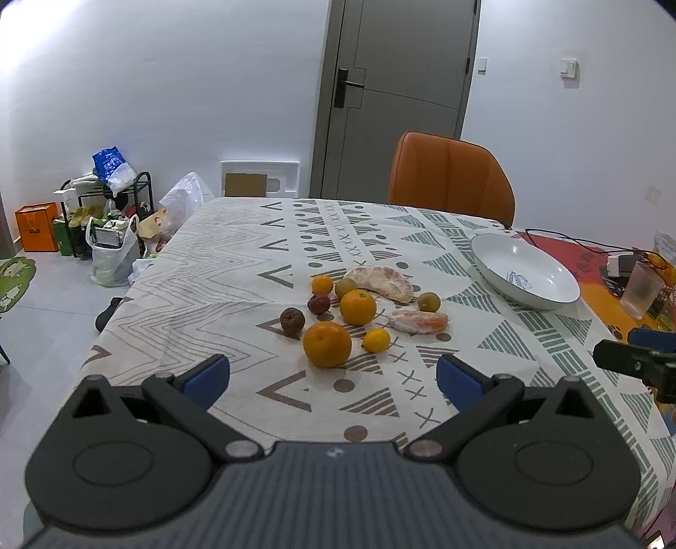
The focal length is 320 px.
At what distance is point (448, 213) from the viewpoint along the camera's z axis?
2.254ft

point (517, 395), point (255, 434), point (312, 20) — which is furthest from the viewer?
point (312, 20)

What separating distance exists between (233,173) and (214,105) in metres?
0.427

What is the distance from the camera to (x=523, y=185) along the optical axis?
1.218 meters

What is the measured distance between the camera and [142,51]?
3.880 feet

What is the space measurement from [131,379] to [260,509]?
0.836 feet

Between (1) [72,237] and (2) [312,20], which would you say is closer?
(2) [312,20]

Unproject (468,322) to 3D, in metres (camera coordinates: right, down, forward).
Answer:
(0.163, 0.049, 0.358)

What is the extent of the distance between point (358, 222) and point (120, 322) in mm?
421

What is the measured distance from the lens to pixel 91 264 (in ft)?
5.166

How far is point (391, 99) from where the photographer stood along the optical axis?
1.569 meters

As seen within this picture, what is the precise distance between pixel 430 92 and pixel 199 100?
133.8 cm

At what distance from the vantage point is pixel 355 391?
0.856ft

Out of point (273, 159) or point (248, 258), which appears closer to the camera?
point (248, 258)

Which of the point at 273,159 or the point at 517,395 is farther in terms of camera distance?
the point at 273,159

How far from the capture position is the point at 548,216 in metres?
1.070

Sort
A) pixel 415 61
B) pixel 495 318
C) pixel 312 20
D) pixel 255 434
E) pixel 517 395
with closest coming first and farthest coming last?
pixel 517 395 → pixel 255 434 → pixel 495 318 → pixel 312 20 → pixel 415 61

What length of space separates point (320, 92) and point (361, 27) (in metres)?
0.473

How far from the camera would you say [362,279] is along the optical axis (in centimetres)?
39.3

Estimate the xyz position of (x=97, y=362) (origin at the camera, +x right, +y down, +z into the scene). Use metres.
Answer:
(-0.227, 0.077, 0.231)

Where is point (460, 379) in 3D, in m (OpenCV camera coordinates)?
(0.049, 0.038, 0.113)

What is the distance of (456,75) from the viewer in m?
1.497

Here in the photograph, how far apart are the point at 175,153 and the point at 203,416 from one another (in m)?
1.937
